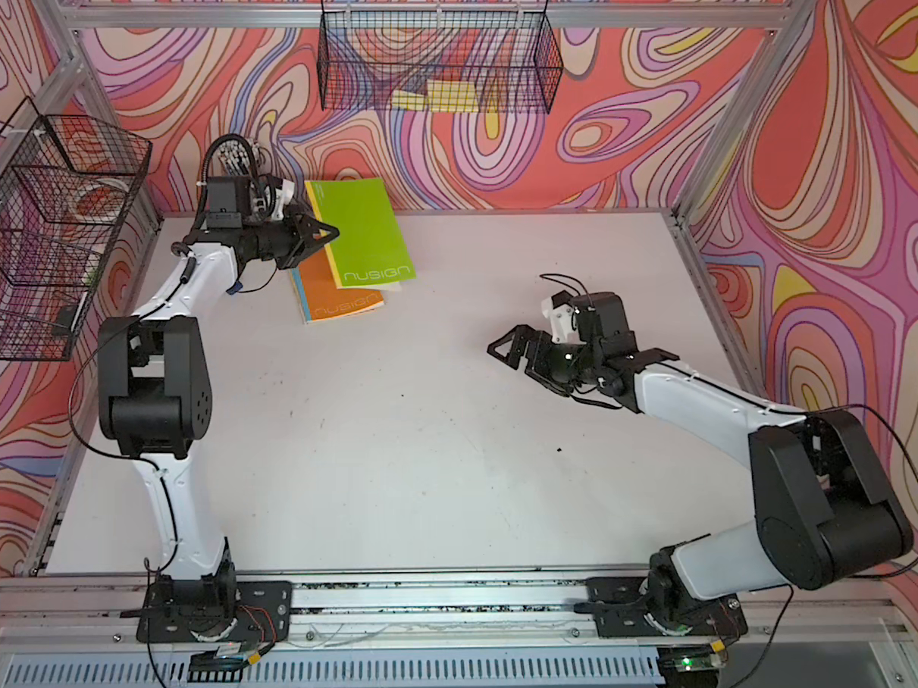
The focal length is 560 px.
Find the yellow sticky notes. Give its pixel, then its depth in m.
(459, 97), 0.838 m
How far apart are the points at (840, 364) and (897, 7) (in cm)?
49.5
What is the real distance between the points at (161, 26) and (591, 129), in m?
0.817
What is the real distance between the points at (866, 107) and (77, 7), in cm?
118.7
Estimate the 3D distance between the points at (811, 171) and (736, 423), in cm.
58.9
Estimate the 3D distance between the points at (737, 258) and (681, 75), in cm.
36.6
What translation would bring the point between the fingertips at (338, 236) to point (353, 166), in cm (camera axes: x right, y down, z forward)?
0.7, -16.0, 24.7
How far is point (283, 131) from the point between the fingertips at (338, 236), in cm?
30.5
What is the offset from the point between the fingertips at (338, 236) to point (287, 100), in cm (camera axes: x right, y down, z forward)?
-11.0, -26.5, 13.2
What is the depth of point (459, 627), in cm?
74.0
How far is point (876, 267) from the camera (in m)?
0.764
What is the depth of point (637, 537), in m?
0.817
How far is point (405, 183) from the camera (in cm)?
121.2
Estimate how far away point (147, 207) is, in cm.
120.8
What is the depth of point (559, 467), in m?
0.878
